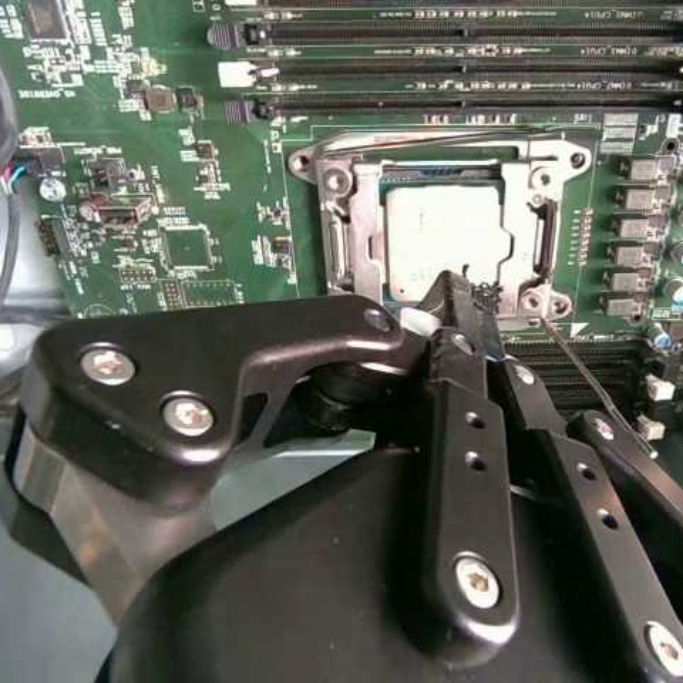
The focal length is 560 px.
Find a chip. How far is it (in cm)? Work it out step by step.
Pixel: (44, 22)
Endpoints: (24, 19), (63, 19)
Apparent span = 63 - 24 = 39 px
True span: about 1.2 cm
Depth = focal length * true span / apparent span = 560 * 1.2 / 39 = 17.2 cm
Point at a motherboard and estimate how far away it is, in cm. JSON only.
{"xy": [642, 167], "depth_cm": 18.8}
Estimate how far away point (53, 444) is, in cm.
7.1
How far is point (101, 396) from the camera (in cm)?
7.0
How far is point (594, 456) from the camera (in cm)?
10.1
